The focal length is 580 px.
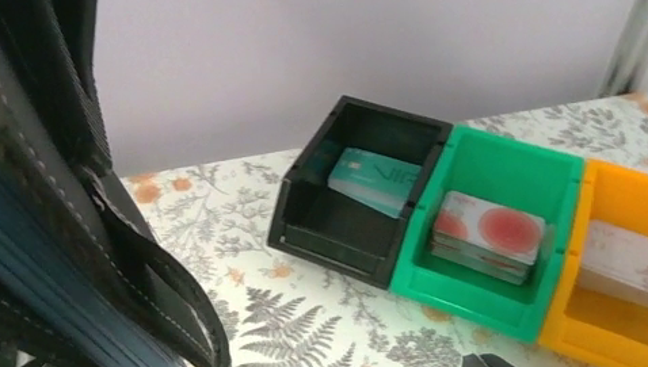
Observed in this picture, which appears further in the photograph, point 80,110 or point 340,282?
point 340,282

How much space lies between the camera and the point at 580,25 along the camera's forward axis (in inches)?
28.76

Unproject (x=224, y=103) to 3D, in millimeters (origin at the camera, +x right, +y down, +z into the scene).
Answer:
(-117, -93, 670)

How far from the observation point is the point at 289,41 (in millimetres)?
638

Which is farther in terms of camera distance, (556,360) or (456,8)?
(456,8)

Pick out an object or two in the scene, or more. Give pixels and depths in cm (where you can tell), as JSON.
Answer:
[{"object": "black bin", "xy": [319, 224]}, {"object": "pale card", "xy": [639, 264], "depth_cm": 52.2}, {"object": "green bin", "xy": [495, 290]}, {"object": "teal card", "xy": [373, 178], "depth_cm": 62.9}]

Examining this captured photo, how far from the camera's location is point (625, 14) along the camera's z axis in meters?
0.736

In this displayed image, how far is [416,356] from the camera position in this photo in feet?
1.637

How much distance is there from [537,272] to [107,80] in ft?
1.532

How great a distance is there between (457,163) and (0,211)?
0.557 m

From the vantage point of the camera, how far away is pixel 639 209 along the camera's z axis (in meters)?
0.553

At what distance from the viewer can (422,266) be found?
56.0 cm

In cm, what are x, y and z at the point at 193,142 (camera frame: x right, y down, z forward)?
(-16.0, -4.9, 69.6)

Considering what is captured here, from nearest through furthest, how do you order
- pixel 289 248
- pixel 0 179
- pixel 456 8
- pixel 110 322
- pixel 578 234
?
pixel 0 179
pixel 110 322
pixel 578 234
pixel 289 248
pixel 456 8

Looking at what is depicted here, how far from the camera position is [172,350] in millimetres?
105

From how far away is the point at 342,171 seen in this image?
2.087ft

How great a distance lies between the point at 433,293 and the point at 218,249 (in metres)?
0.211

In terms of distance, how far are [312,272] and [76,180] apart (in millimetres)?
470
